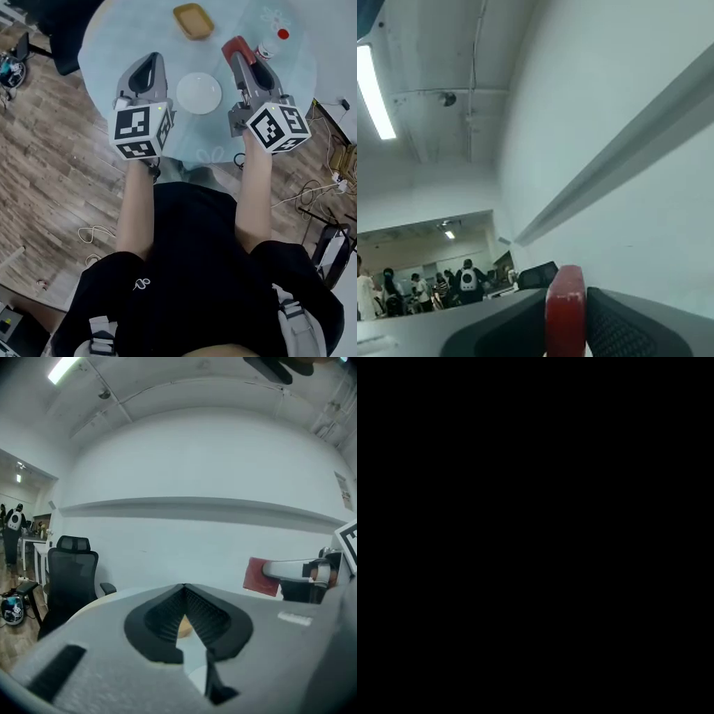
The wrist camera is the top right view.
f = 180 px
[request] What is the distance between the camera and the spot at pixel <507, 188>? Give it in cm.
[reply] 270.3 cm
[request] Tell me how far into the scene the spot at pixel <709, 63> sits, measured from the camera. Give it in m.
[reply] 0.406 m
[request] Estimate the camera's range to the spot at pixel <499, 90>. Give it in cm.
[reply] 218.4 cm
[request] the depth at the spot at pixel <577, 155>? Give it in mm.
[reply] 1038 mm
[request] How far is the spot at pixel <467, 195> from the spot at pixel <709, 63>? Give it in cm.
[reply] 335.9 cm
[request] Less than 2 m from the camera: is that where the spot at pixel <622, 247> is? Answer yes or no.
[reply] yes
